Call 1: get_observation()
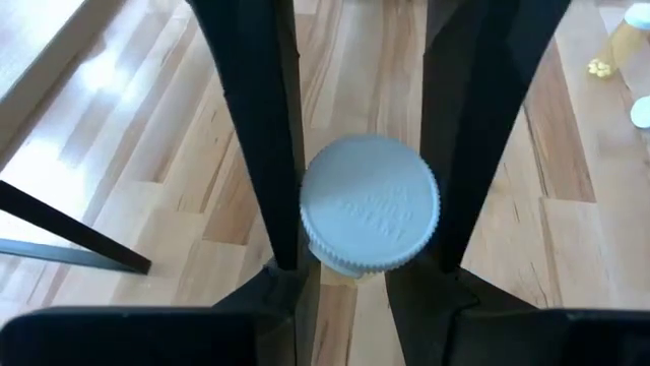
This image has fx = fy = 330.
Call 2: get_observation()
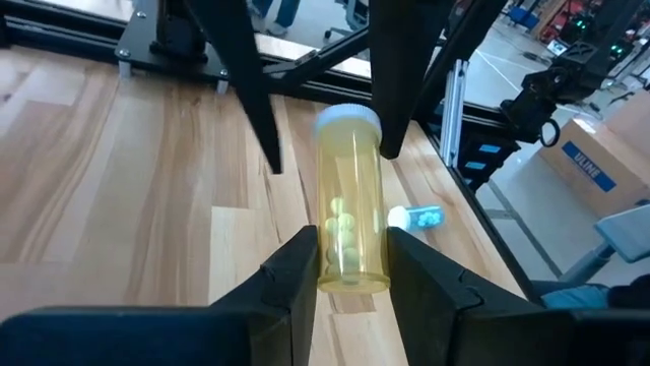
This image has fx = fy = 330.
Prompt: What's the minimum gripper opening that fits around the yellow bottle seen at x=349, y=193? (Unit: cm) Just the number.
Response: 2.2

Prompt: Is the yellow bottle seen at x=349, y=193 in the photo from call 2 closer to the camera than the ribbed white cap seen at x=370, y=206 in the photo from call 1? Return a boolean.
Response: False

